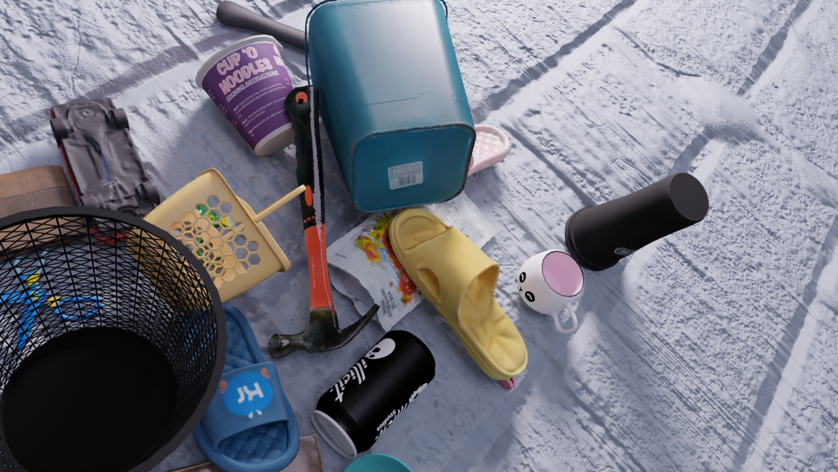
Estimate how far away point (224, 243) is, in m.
0.59
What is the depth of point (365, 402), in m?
0.67
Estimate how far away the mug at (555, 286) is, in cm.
87.0
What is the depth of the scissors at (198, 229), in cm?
76.2
